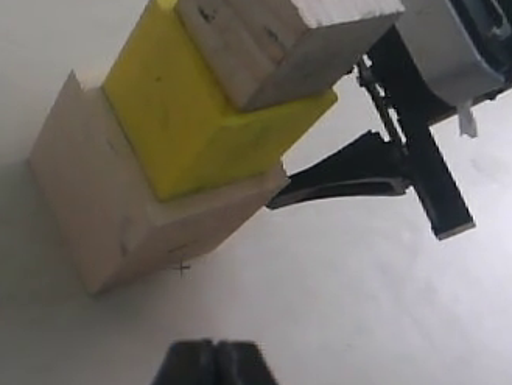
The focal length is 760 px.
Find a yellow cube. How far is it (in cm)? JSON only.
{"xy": [190, 136], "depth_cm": 28.7}
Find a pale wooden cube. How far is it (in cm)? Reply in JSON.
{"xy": [287, 2], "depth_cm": 24.4}
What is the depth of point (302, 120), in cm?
30.4
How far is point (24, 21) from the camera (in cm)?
43.0
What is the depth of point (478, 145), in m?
0.561
